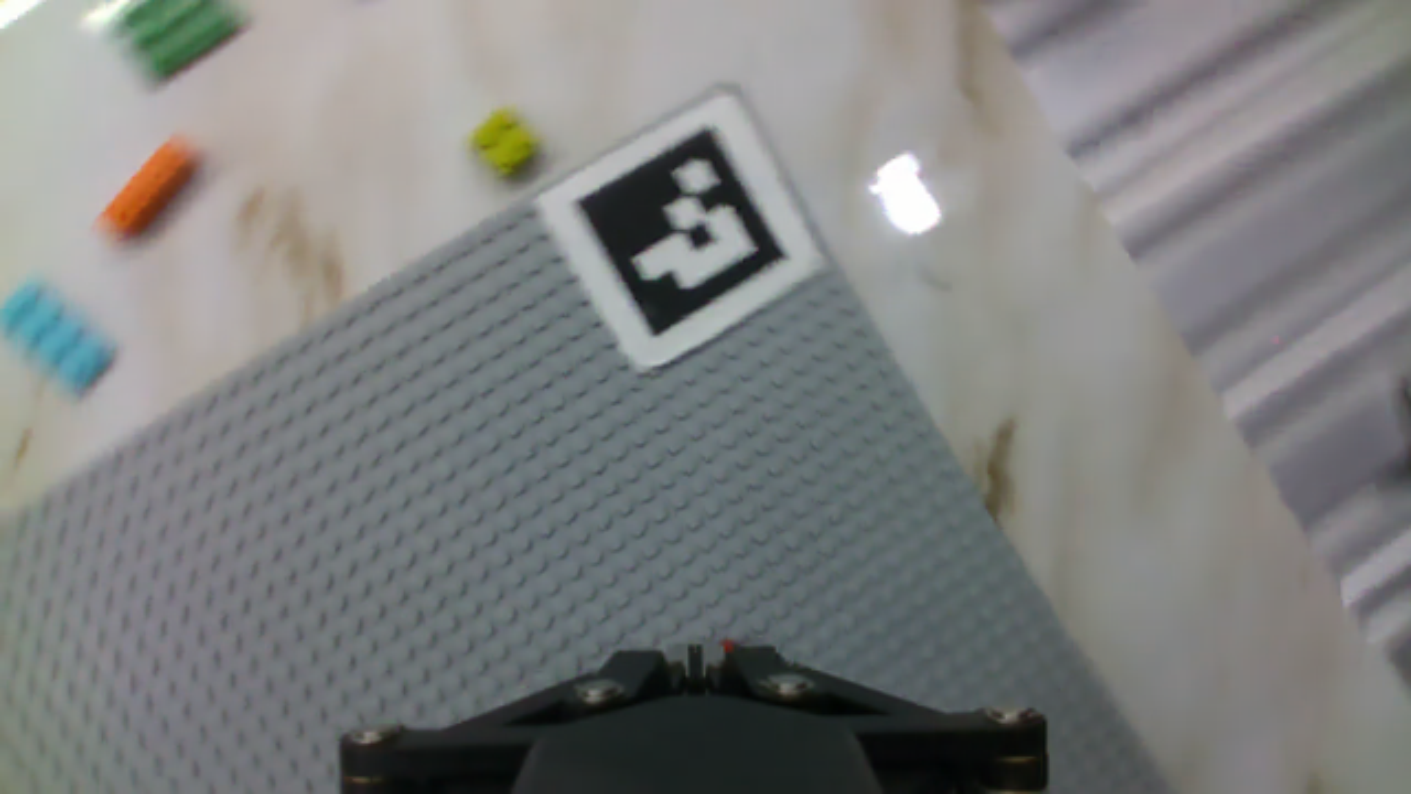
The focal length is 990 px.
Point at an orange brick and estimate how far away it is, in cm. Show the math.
Pixel: (168, 168)
Edge pixels: (112, 232), (189, 146)
Span in pixels = sqrt((189 - 112)^2 + (232 - 146)^2) = 115 px
Actual span ≈ 3.3 cm
Depth = focal length * actual span / span in pixels = 990 * 3.3 / 115 = 28.4 cm
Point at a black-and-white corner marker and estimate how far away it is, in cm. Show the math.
Pixel: (677, 230)
Edge pixels: (585, 288), (780, 177)
Span in pixels = sqrt((780 - 585)^2 + (288 - 177)^2) = 224 px
Actual span ≈ 7.2 cm
Depth = focal length * actual span / span in pixels = 990 * 7.2 / 224 = 31.8 cm
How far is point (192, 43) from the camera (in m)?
0.30
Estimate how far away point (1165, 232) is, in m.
0.34
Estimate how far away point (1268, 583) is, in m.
0.34
